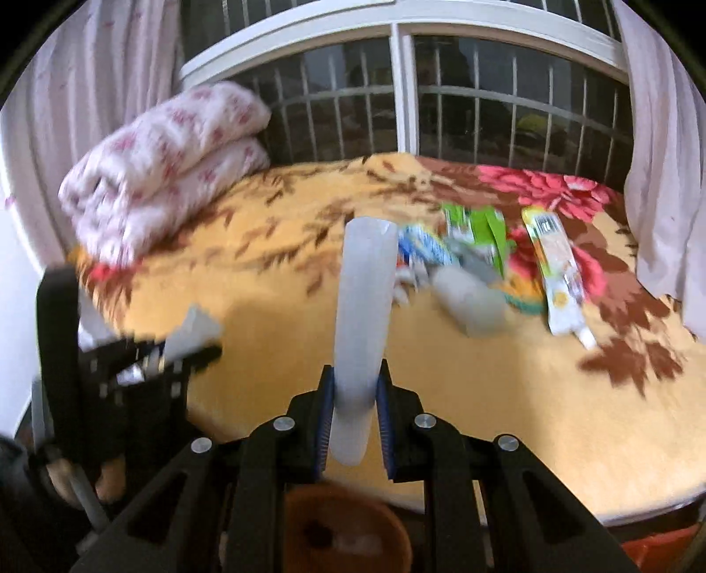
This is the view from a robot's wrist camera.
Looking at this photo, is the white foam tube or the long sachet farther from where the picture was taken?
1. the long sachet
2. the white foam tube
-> 1. the long sachet
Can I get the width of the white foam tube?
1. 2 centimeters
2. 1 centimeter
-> 1. 2 centimeters
